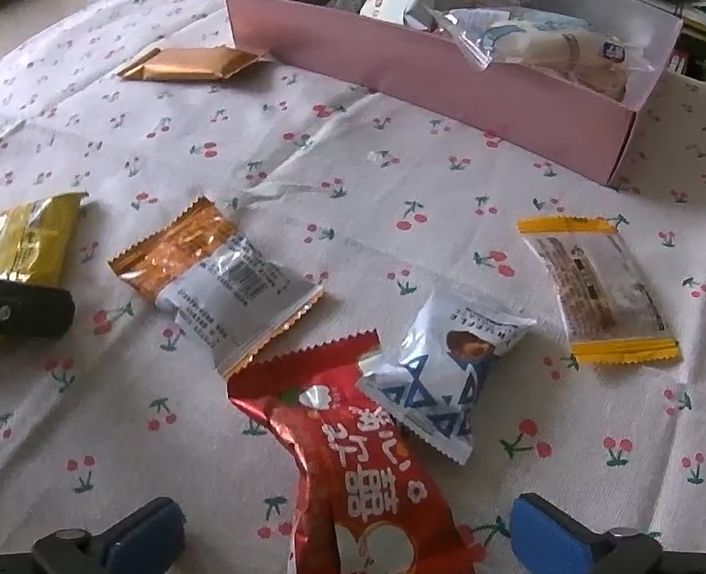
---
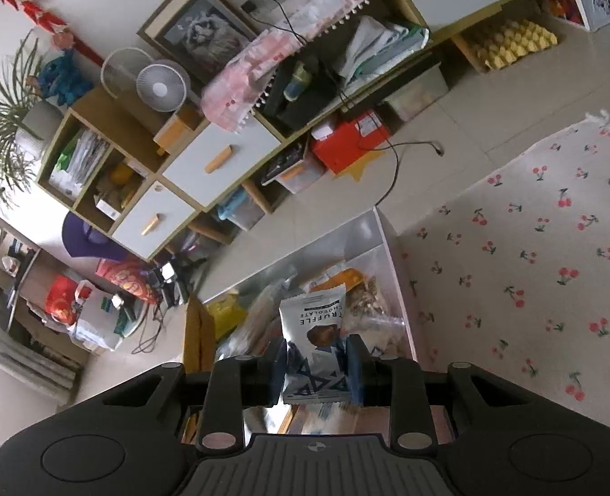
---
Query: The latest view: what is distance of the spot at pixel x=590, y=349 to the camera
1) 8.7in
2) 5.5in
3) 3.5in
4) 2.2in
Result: 2
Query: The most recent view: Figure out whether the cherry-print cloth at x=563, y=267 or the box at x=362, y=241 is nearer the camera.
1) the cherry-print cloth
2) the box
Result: 1
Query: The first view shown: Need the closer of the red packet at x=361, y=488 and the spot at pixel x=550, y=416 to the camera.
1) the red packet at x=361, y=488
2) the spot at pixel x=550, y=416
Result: 1
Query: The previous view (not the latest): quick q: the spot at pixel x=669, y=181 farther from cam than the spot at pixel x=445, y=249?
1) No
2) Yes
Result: 2
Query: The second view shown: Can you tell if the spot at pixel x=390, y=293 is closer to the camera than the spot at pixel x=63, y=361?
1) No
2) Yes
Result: 2
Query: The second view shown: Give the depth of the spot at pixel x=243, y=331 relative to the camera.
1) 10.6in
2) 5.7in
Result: 1
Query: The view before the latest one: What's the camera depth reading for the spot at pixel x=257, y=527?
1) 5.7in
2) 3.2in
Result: 1
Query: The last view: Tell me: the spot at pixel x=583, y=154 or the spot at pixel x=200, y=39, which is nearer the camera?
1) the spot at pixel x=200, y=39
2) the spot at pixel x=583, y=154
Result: 2
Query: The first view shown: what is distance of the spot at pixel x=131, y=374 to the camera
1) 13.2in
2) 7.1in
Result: 2
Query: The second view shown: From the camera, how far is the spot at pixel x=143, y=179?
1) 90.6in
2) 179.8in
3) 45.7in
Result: 3
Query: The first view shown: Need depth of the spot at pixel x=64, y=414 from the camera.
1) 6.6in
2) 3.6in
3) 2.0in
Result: 1
